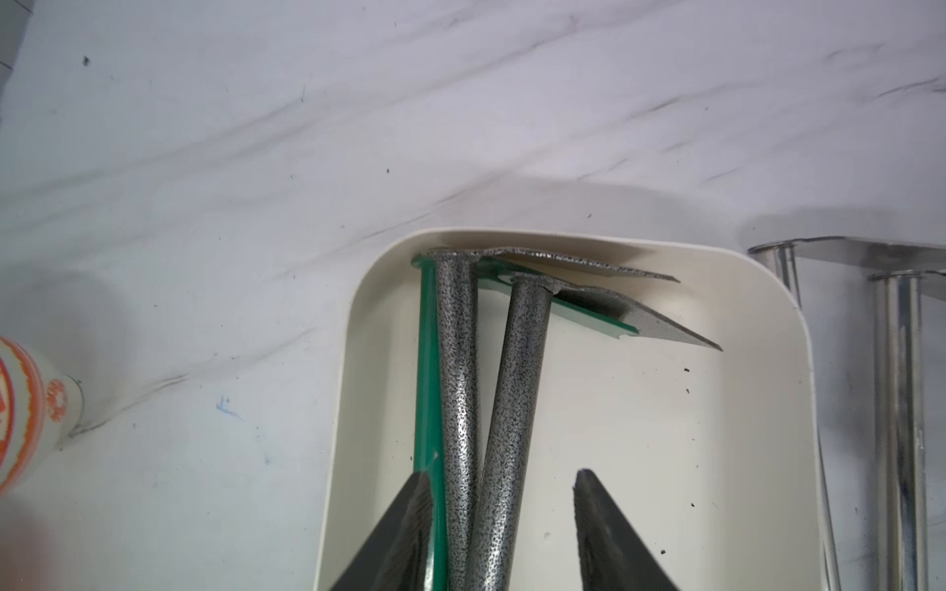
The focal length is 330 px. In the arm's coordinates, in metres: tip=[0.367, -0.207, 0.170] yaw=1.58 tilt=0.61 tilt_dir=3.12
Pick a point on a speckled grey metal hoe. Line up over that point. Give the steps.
Speckled grey metal hoe: at (455, 263)
Going straight down, the gripper lands at: (482, 420)
Gap right in the picture ~ -0.014 m
Gap up in the picture ~ 0.076 m
Picture right, in the arm's axes = (cos(yaw), sin(yaw)) = (cos(1.58), sin(1.58)) = (-0.009, 1.000)
Picture up, in the arm's axes = (-sin(yaw), cos(yaw)) = (-1.000, -0.009)
Move = gap right * picture right + gap up * picture up = -0.014 * (-0.009, 1.000) + 0.076 * (-1.000, -0.009) = (-0.076, -0.015) m
Goal = tip + move = (0.367, -0.207) + (-0.076, -0.015) = (0.291, -0.222) m
Length of the move = sqrt((-0.076)**2 + (-0.015)**2) = 0.077 m
Already lined up (within 0.02 m)? 0.077 >= 0.02, so no
